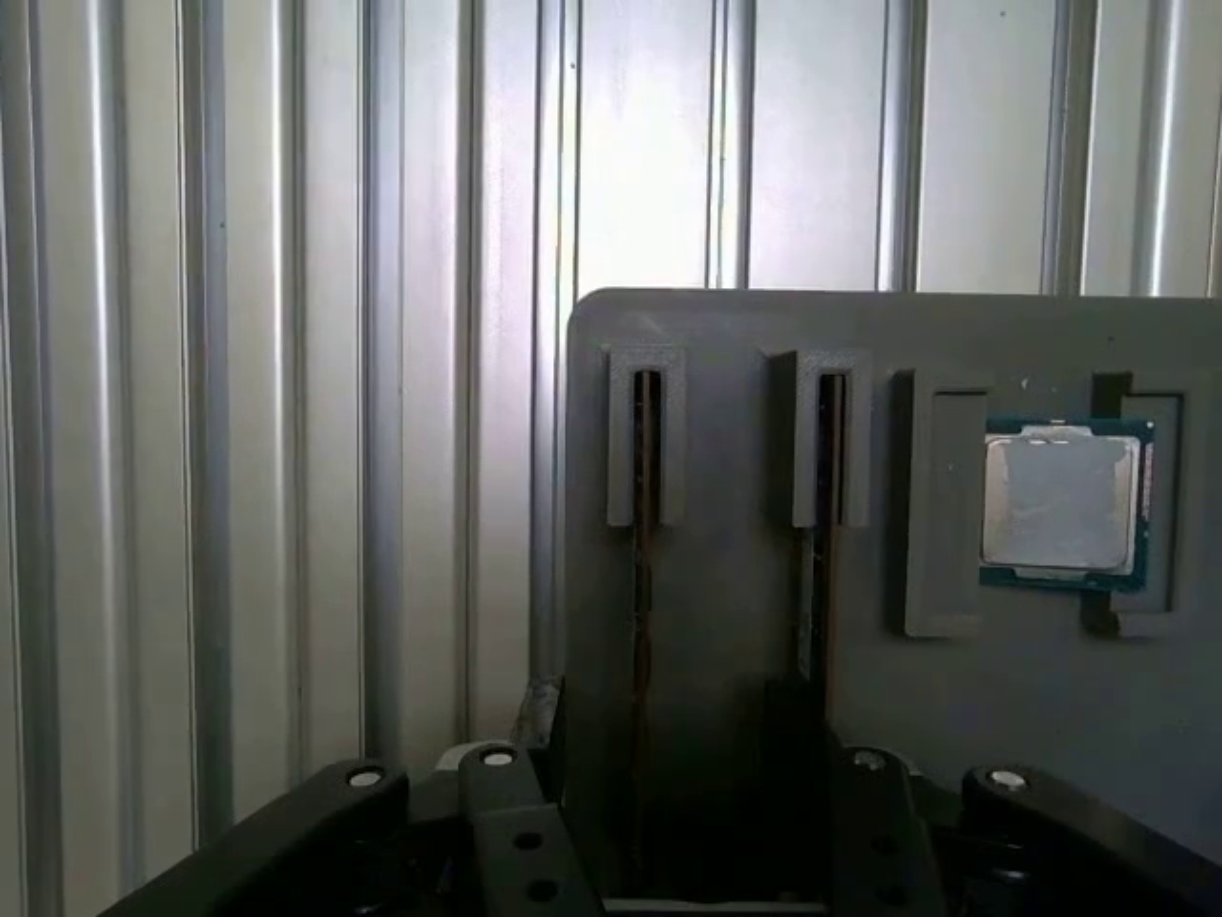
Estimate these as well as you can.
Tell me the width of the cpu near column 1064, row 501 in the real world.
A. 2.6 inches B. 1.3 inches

B

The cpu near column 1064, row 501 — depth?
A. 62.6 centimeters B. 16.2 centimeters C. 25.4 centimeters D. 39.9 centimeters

B

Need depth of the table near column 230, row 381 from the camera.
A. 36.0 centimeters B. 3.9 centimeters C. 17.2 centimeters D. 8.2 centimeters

C

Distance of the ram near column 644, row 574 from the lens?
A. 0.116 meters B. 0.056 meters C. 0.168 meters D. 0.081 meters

C

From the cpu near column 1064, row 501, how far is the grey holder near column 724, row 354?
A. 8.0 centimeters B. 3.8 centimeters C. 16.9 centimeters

A

